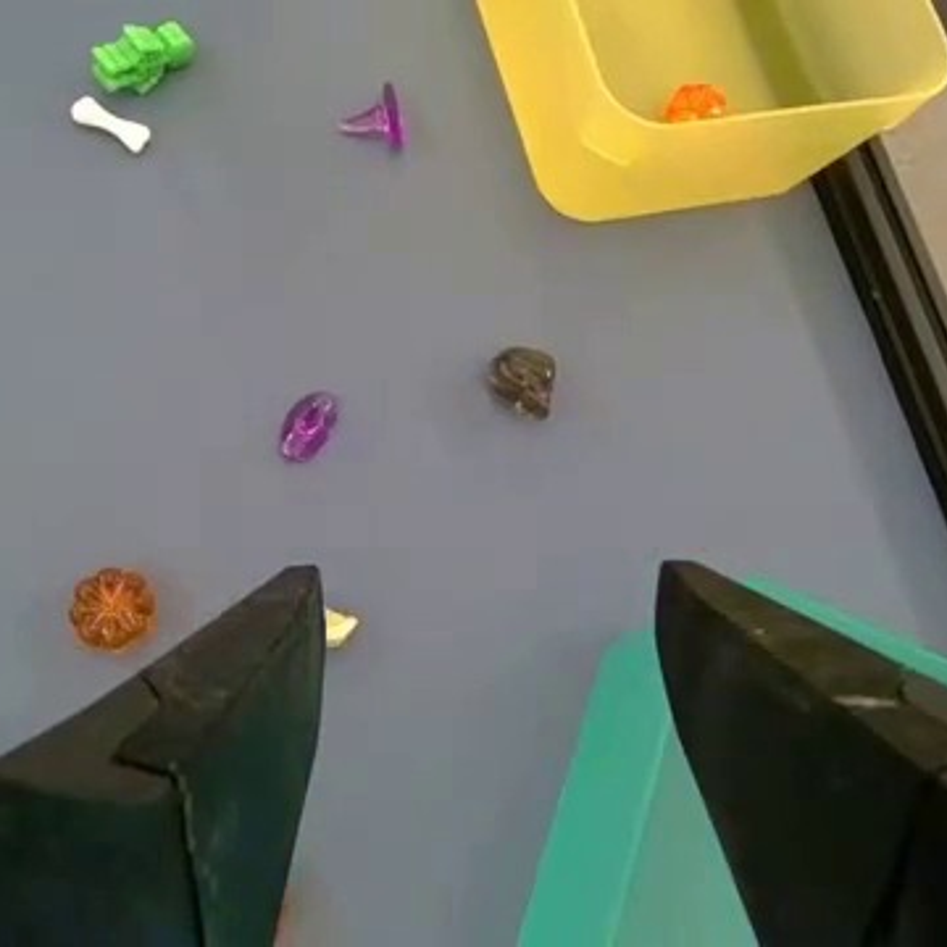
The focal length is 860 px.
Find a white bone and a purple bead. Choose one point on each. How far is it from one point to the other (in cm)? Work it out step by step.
White bone: at (90, 117), depth ~ 27.9 cm
Purple bead: at (314, 411), depth ~ 27.0 cm
Gap across the image ~ 12.2 cm
Depth gap = 27.9 - 27.0 = 0.9 cm
Distance = sqrt(gap across the image**2 + depth gap**2) = sqrt(12.2**2 + 0.9**2) = 12.2 cm
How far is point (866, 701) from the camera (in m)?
0.069
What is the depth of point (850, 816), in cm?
6.7
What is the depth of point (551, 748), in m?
0.260
